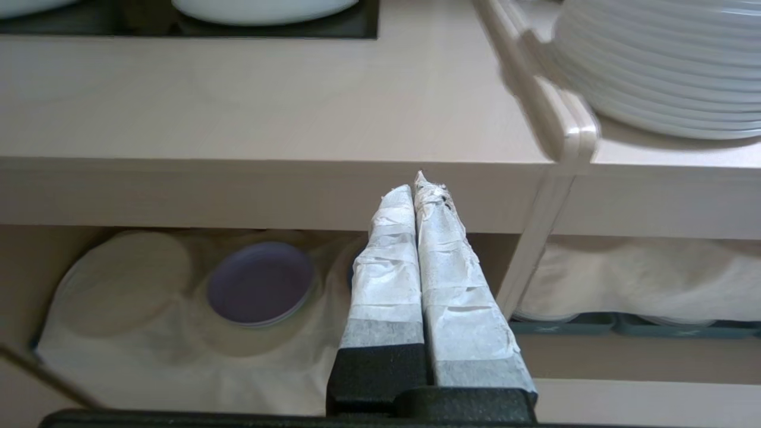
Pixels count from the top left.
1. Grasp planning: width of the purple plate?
0.191 meters
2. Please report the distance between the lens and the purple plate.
0.737 meters
